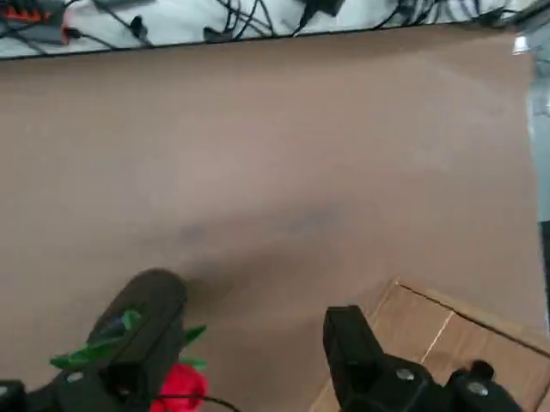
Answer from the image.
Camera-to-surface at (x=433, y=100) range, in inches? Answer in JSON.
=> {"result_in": 24.8}
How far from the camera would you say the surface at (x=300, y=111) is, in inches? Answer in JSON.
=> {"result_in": 22.9}
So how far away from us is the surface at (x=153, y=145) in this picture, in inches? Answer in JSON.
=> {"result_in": 21.0}
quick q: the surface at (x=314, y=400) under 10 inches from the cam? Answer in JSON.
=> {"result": false}
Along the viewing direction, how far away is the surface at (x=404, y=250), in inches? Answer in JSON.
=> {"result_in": 25.2}
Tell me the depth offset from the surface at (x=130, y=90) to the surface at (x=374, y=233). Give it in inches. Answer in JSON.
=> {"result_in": 3.9}
